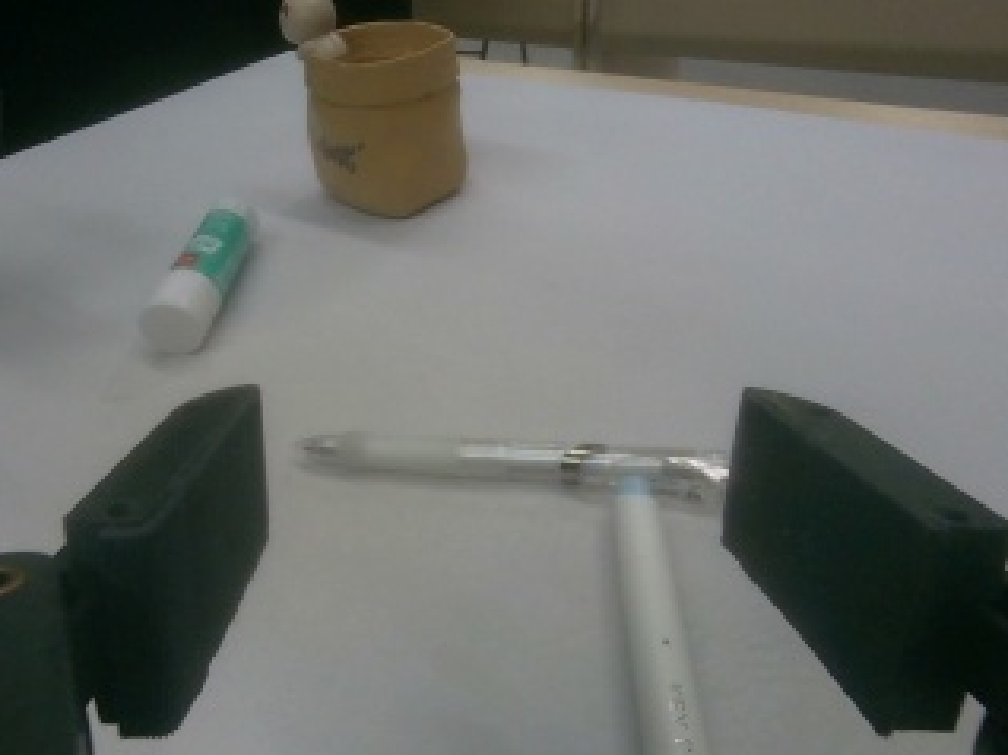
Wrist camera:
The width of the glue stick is 1.0 in.
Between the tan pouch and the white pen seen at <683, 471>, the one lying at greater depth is the tan pouch.
